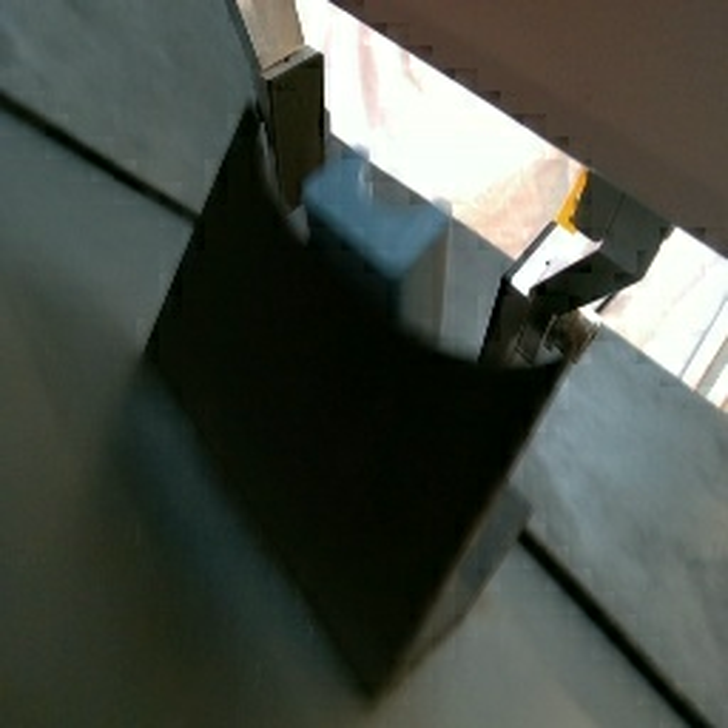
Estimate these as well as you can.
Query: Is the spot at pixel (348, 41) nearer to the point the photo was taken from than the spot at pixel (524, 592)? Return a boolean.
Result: False
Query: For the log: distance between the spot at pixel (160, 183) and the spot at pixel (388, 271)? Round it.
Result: About 31 centimeters.
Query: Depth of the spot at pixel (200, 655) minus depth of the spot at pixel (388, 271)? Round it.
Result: About -3 centimeters.
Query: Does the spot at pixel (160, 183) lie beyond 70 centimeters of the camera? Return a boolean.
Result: False
